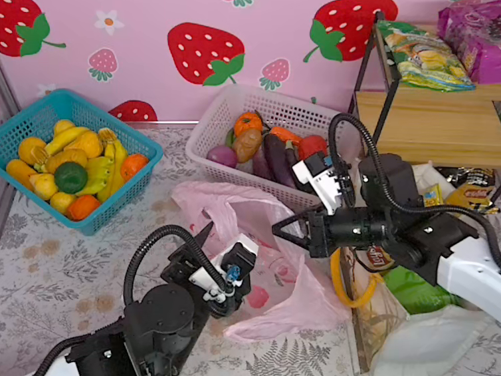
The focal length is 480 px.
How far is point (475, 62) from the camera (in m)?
0.80
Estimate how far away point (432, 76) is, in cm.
78.4
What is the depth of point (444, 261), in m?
0.56
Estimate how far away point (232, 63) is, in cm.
115.3
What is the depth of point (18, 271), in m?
0.99
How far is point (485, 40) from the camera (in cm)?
79.8
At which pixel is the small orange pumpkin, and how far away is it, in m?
(246, 121), 1.175 m
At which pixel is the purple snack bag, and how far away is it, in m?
(499, 42), 0.789 m
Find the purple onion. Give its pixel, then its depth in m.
(224, 155), 1.113 m
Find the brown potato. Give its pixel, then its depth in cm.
(248, 142), 111.5 cm
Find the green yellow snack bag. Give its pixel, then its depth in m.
(423, 61), 0.800 m
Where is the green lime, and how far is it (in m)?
(71, 178), 1.011 m
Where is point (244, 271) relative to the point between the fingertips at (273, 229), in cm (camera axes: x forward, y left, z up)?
-20.6, 5.3, -2.4
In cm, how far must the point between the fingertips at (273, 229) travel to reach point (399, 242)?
21.5
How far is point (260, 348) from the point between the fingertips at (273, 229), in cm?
25.9
